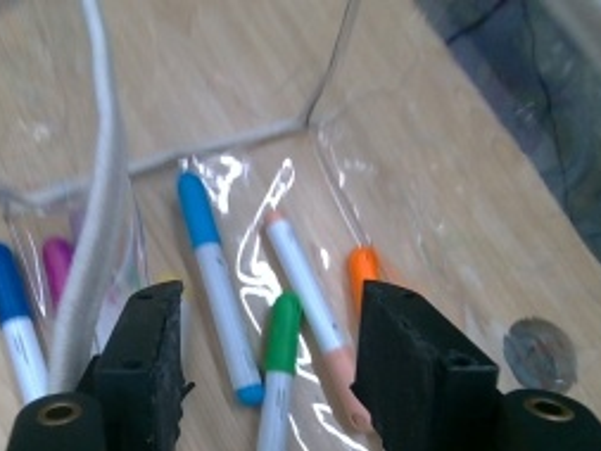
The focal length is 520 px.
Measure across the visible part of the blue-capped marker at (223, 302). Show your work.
True size ≈ 13.9 cm
Edge pixels: (186, 171), (252, 404)
Size in pixels = √((252 − 186)² + (404 − 171)²) = 242 px
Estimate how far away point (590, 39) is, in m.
0.116
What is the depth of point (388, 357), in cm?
8.9
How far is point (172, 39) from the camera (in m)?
0.350
